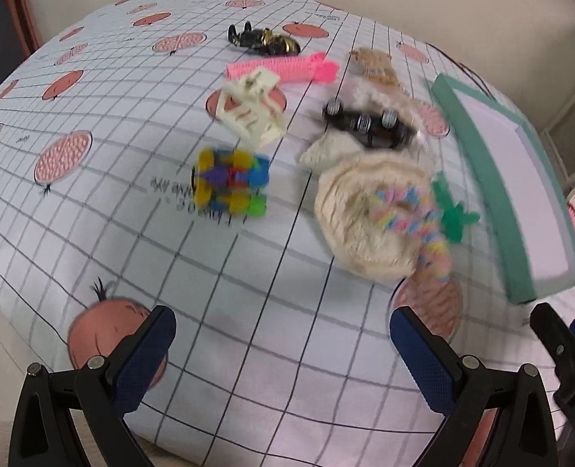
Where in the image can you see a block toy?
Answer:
(x=231, y=187)
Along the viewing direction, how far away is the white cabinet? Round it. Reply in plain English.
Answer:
I'd need a view that shows the white cabinet, and this one doesn't.
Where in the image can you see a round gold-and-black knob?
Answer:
I don't see the round gold-and-black knob anywhere in the frame.
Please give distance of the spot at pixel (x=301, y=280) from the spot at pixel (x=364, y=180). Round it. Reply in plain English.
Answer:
Between the spot at pixel (x=301, y=280) and the spot at pixel (x=364, y=180), the distance is 0.07 m.
